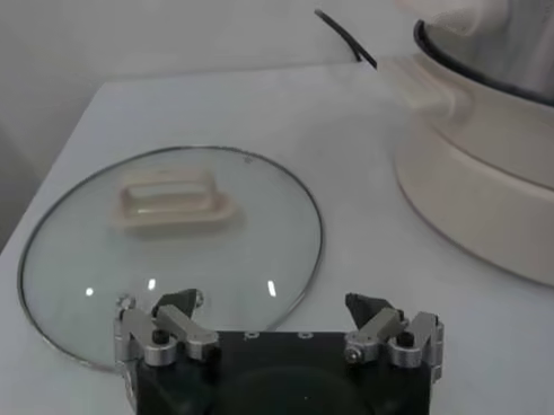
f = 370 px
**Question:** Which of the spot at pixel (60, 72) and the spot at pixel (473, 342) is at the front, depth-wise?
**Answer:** spot at pixel (473, 342)

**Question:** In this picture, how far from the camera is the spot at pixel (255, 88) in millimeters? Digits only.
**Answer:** 568

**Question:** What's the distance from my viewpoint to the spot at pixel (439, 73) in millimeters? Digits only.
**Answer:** 273

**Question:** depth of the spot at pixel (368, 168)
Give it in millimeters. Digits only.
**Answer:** 417

